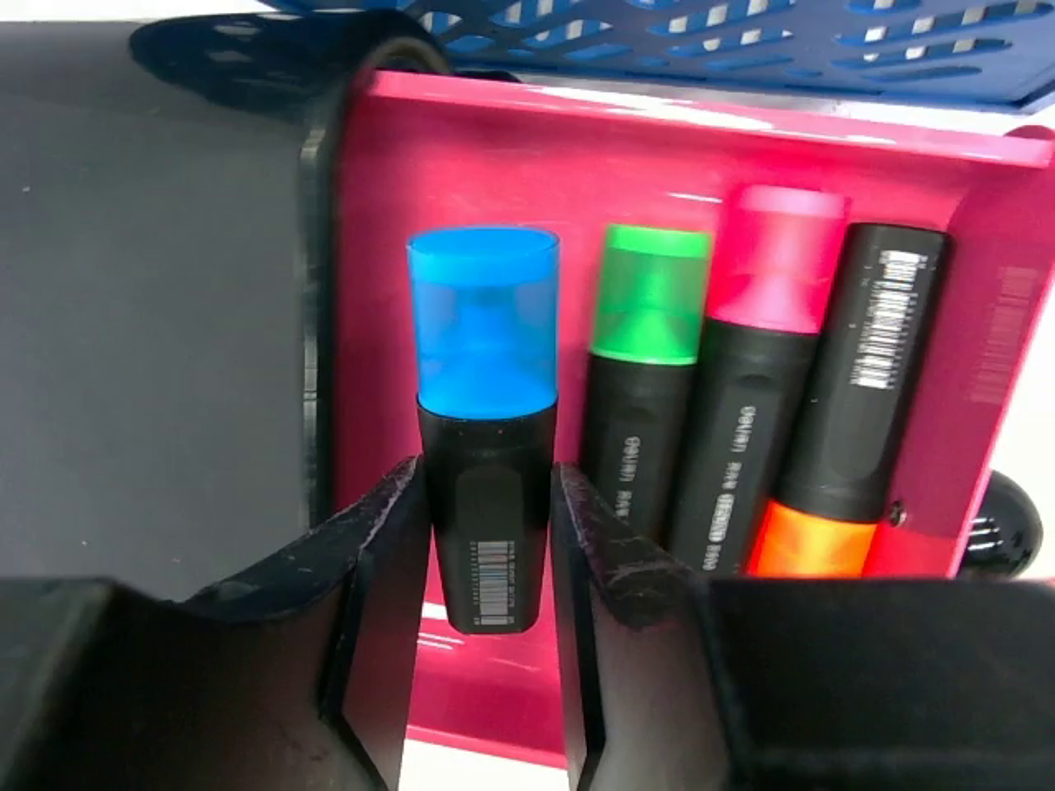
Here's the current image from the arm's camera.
[request] how wide is the blue-capped black marker, more than 6 cm?
[reply] No
[request] Estimate how far from the lens the blue-capped black marker is. A rough figure will do.
[reply] Roughly 10 cm
